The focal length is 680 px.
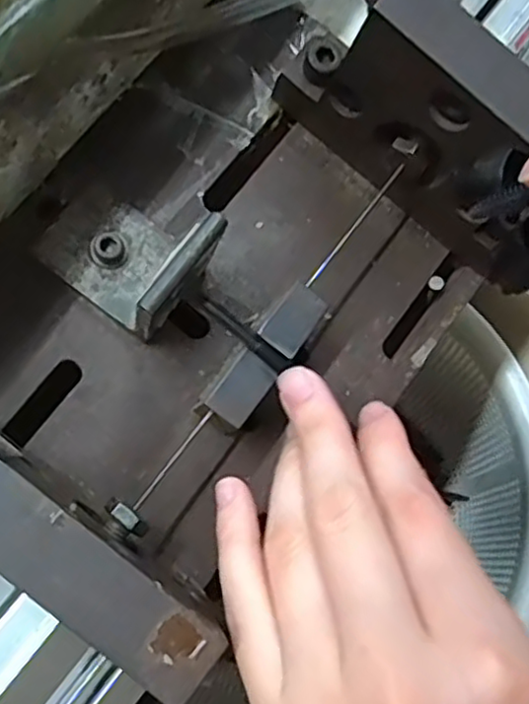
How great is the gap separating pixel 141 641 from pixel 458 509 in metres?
0.406

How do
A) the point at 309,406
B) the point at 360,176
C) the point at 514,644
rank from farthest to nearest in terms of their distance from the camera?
the point at 360,176
the point at 309,406
the point at 514,644

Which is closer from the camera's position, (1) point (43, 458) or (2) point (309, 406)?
(2) point (309, 406)

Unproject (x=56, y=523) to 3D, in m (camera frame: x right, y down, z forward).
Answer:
(-0.048, 0.039, 0.154)

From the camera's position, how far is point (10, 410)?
0.726ft

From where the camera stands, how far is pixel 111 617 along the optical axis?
0.153 meters

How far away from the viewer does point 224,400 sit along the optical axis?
206 mm

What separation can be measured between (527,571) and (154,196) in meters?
0.322

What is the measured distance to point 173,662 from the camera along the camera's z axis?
154mm

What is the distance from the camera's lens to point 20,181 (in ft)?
0.817

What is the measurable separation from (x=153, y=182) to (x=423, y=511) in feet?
0.483

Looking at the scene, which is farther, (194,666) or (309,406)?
(309,406)

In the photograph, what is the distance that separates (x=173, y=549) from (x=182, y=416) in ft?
0.147

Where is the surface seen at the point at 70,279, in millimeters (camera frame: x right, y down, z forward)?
(-65, -24, 227)

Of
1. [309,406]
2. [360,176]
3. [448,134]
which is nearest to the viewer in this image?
[309,406]

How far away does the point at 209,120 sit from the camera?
251mm

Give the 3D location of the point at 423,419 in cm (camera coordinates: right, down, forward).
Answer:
(12.7, 5.4, 54.4)

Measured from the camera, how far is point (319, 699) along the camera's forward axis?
0.494ft

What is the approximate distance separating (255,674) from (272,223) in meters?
0.153

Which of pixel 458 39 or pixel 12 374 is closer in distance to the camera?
pixel 458 39

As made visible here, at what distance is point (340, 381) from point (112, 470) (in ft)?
0.284

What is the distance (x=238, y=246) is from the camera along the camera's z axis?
0.246 m

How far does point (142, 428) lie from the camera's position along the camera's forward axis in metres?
0.229
